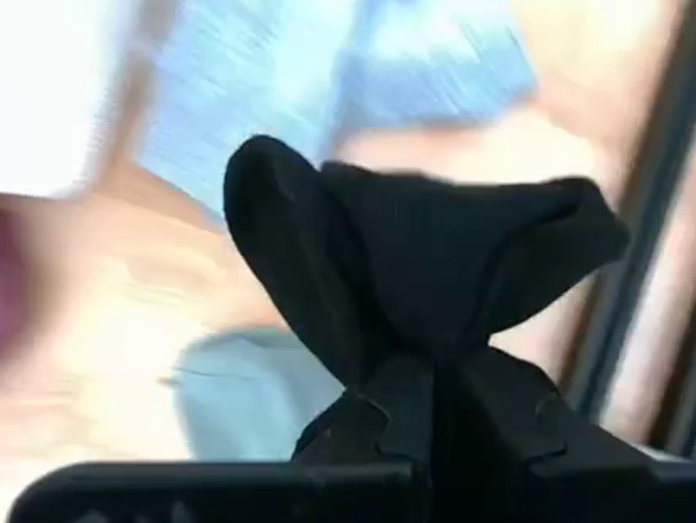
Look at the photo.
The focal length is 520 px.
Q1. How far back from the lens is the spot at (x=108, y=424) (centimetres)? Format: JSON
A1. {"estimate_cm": 27.9}

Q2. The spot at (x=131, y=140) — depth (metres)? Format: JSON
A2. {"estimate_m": 0.281}

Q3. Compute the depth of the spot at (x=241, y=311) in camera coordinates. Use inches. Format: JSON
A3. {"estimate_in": 10.9}

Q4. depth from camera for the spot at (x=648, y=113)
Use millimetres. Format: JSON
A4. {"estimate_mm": 263}

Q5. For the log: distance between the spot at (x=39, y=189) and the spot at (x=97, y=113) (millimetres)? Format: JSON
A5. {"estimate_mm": 49}

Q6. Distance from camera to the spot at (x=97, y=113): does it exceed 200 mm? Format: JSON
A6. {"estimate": true}

